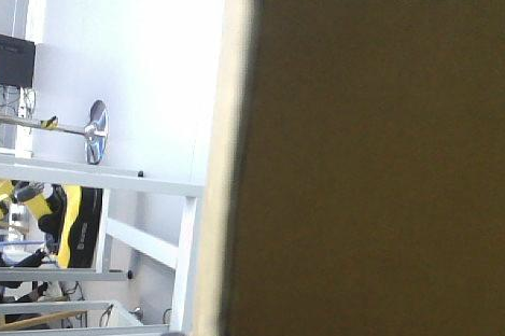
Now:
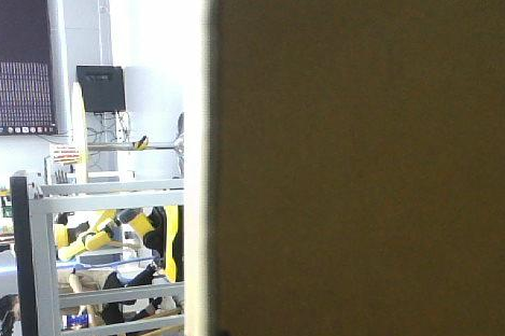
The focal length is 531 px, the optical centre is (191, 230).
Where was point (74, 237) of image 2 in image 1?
out of view
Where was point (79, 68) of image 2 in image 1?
out of view
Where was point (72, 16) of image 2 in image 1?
out of view
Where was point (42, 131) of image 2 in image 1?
out of view
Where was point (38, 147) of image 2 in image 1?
out of view
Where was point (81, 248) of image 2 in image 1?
out of view
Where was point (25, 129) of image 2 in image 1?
out of view
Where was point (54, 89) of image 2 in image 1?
out of view
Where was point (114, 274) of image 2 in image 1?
out of view
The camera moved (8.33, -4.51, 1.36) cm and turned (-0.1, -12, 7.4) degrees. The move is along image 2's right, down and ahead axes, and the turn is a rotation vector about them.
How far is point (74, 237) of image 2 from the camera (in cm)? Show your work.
In image 1: out of view, so can't triangulate
Depth ≈ 392.9 cm
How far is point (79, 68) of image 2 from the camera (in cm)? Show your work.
In image 1: out of view, so can't triangulate
Depth ≈ 582.1 cm
